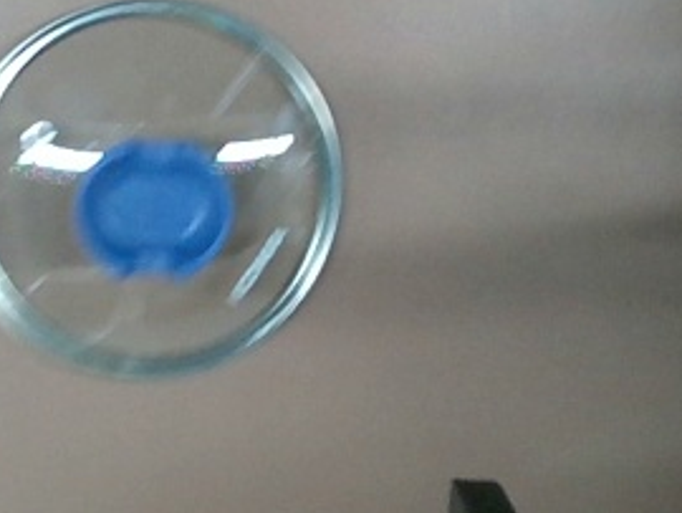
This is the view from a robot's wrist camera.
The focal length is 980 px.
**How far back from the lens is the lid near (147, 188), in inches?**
15.4 inches

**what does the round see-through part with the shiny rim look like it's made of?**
It looks like it's made of clear glass.

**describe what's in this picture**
A round clear lid-like object with a blue knob-like piece in the middle is at the left over a plain brownish-grey surface, with a small dark shape at the bottom edge.

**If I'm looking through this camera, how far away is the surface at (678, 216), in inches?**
19.4 inches

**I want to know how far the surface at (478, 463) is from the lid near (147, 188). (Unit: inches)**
8.6 inches

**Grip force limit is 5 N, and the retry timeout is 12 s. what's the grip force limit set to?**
5 N

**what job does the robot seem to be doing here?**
Possibly picking up a lid

